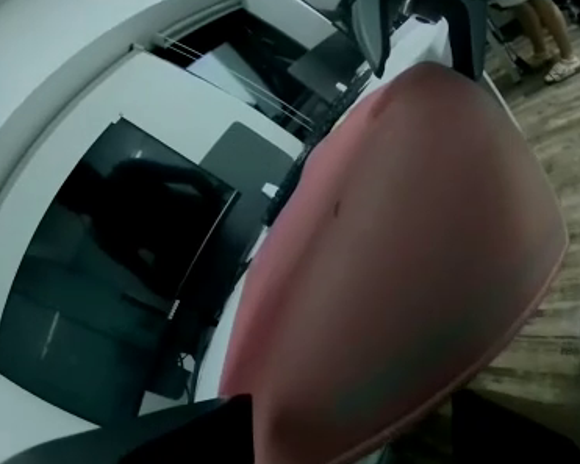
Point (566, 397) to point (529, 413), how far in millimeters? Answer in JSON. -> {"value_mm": 124}
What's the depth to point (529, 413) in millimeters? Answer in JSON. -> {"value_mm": 311}
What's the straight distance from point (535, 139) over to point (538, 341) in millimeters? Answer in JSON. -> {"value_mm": 949}
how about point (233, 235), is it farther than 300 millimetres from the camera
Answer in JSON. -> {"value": true}
